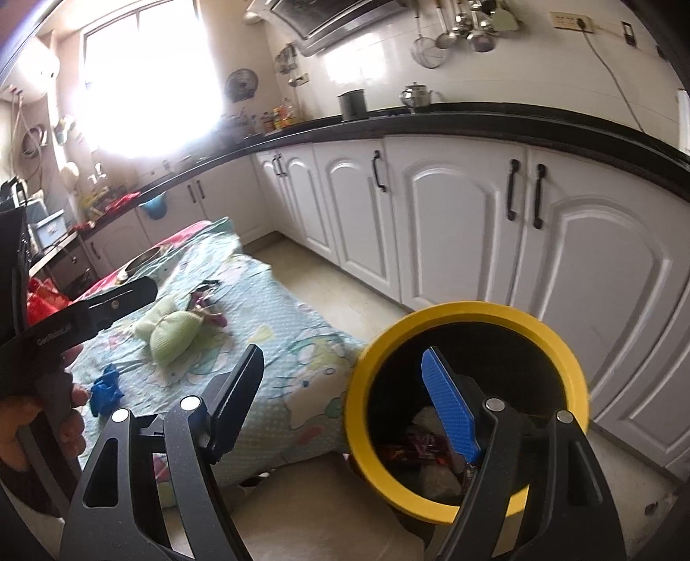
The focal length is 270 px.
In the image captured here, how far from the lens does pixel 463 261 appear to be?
62.4 cm

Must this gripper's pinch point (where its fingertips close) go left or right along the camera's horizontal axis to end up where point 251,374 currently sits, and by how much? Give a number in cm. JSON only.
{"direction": "left", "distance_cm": 3.8}

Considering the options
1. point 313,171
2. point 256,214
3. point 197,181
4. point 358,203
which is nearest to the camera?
point 358,203

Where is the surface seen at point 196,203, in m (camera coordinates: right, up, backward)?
(-0.917, 0.503, -1.422)

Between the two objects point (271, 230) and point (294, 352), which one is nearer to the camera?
point (294, 352)

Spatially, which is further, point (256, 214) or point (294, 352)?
point (256, 214)

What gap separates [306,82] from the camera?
1524mm

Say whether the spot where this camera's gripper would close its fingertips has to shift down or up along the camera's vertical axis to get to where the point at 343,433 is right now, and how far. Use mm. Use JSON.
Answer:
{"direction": "down", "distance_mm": 117}

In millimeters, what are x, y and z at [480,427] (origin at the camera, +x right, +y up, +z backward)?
(43, -45, -65)

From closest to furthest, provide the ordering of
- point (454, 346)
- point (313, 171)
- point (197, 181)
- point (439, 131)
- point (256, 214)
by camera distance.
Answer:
1. point (454, 346)
2. point (439, 131)
3. point (313, 171)
4. point (197, 181)
5. point (256, 214)

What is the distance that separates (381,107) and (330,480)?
1526 mm

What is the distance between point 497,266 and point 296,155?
3.080 ft

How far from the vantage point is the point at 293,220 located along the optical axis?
58.30 inches

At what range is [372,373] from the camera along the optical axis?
0.29 meters

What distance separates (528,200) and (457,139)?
7.66 inches

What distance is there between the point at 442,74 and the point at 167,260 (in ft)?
4.00

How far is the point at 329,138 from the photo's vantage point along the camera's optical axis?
799mm

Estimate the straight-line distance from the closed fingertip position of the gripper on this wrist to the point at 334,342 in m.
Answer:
0.15

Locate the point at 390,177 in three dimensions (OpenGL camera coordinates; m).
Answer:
(0.135, 0.295, -0.690)

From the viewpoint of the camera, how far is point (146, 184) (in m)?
1.56

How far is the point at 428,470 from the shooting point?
0.32m

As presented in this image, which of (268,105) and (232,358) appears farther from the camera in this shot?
(268,105)

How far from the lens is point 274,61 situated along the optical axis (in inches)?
64.24

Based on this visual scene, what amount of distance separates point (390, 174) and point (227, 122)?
5.799 feet

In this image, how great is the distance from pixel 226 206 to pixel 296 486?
167.7 cm

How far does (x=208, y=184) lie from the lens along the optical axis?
4.701 ft

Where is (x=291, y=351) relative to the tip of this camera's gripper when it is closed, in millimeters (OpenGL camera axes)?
(-54, -33, -133)
